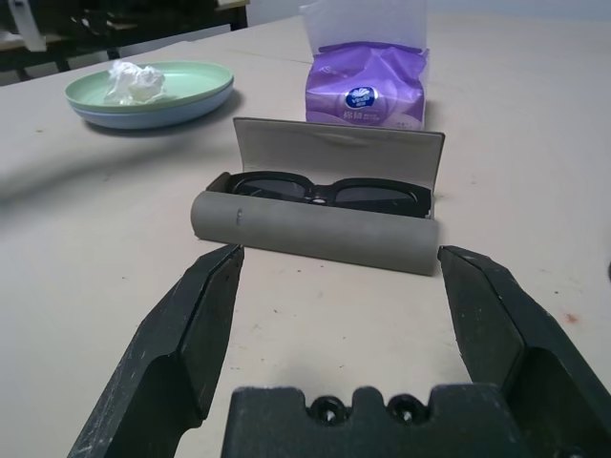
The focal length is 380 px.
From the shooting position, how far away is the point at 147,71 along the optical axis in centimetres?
40.0

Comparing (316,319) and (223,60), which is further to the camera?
(223,60)

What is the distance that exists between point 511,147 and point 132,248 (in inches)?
12.79

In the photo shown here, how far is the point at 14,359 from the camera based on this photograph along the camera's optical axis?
17.3 cm

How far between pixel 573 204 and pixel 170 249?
0.277m

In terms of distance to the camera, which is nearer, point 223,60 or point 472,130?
point 472,130

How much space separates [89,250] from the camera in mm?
238

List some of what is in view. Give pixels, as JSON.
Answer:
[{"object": "grey glasses case", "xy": [315, 234]}]

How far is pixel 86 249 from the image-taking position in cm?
23.9

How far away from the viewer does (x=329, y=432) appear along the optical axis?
55mm

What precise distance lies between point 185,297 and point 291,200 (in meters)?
0.155

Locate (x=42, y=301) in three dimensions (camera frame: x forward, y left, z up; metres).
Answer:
(0.203, 0.144, -0.042)

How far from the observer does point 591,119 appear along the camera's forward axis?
38.5cm

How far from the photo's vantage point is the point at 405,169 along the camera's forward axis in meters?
0.261

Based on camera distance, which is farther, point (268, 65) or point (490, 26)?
point (490, 26)

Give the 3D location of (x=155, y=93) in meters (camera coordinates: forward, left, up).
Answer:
(0.406, 0.162, 0.144)

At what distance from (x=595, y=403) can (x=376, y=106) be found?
1.031 feet

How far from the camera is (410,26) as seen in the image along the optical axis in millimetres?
334
